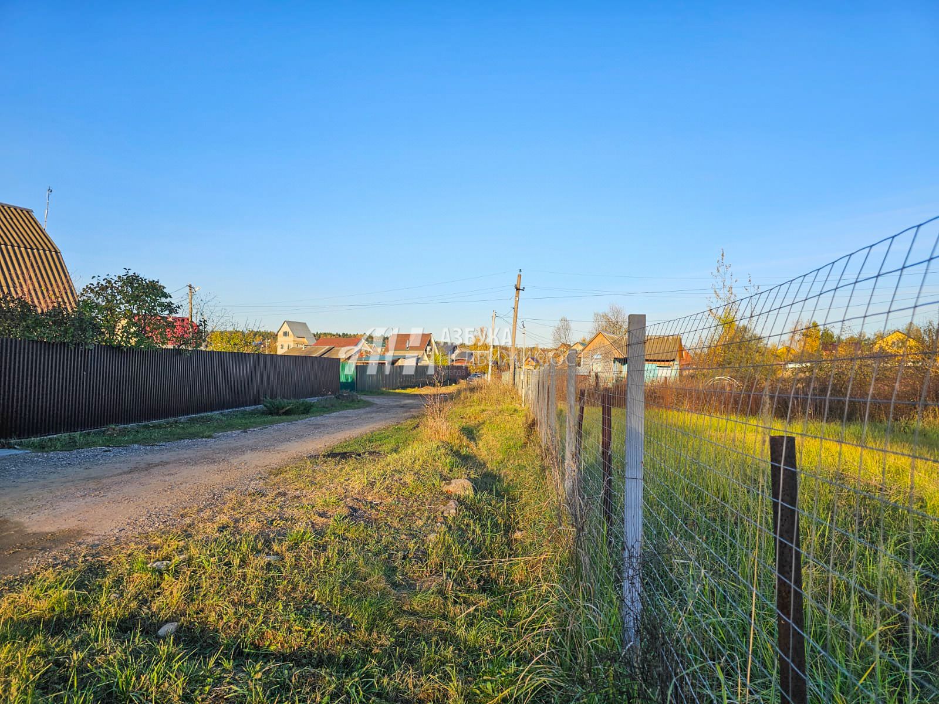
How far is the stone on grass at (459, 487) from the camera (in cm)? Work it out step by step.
Edge pixels: (442, 488), (473, 487)
Actual size ~ 33.6 cm
Size in pixels = sqrt((473 - 442)**2 + (488 - 487)**2) = 31 px
Focal length ~ 570 px
Depth = focal length * actual size / size in pixels = 570 * 33.6 / 31 = 617.8 cm
